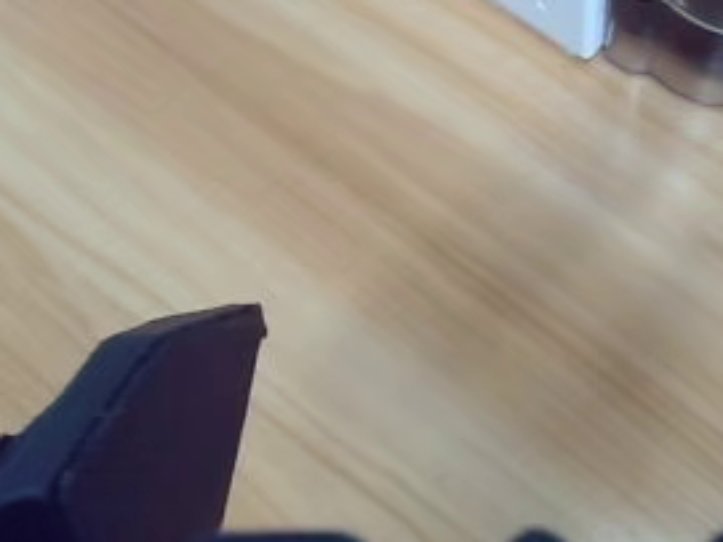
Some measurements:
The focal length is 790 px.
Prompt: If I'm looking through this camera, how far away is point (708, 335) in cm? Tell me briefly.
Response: Measured from the camera, point (708, 335) is 26.6 cm away.

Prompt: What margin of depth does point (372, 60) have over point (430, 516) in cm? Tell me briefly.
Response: The range offset of point (372, 60) beyond point (430, 516) is 5.4 cm.

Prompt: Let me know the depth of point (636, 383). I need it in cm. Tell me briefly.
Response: Point (636, 383) appears at a camera distance of 26.8 cm.

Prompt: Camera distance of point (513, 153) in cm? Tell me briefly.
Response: The camera is separated from point (513, 153) by 30.2 cm.

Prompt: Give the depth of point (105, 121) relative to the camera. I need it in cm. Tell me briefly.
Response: From where the picture was taken, point (105, 121) is about 34.2 cm away.

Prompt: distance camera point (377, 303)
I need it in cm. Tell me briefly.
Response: The camera is separated from point (377, 303) by 29.7 cm.

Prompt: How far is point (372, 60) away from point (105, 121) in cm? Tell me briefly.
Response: The 3D distance between point (372, 60) and point (105, 121) comes to 10.6 cm.

